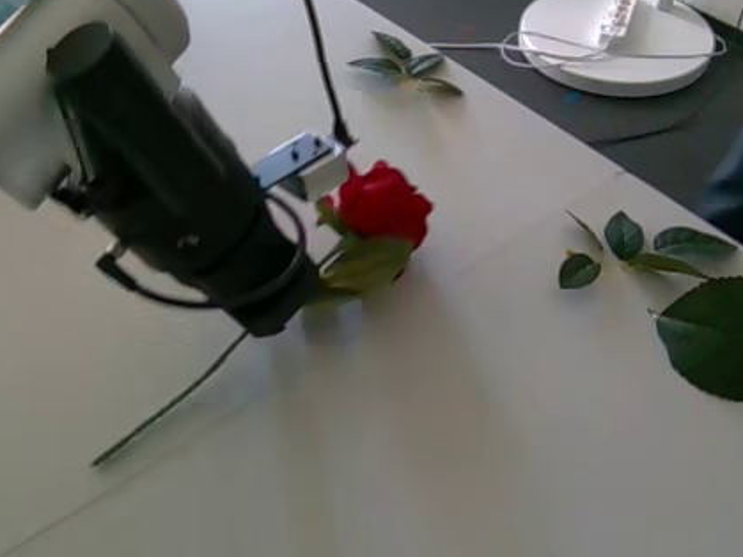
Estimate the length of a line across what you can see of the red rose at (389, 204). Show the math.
Actual span ≈ 5.2 cm
Edges: (360, 234), (410, 184)
Span in the image = √((410 − 360)² + (234 − 184)²) = 71 px
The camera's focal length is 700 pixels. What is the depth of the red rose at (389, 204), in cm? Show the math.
Depth = focal length × actual span ÷ span in the image = 700 × 5.2 ÷ 71 = 51.3 cm
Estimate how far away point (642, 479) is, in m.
0.45
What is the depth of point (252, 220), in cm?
40.3
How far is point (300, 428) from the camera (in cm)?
48.4
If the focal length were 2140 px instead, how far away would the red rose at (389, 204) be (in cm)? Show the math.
Depth = focal length × actual span ÷ span in the image = 2140 × 5.2 ÷ 71 = 156.7 cm
